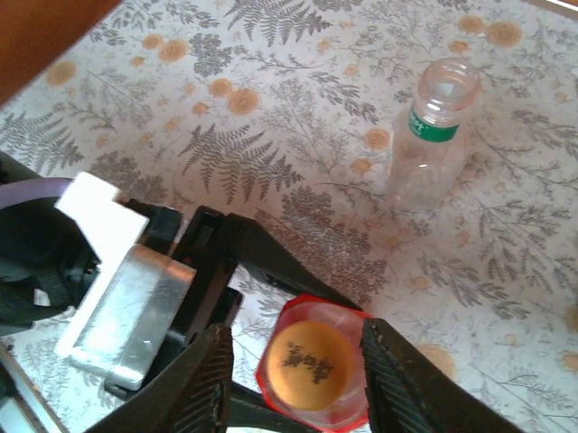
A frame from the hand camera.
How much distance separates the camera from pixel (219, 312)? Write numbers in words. two hundred ten millimetres
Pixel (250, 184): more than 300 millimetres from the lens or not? yes
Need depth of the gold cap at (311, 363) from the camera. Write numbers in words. one hundred twenty millimetres
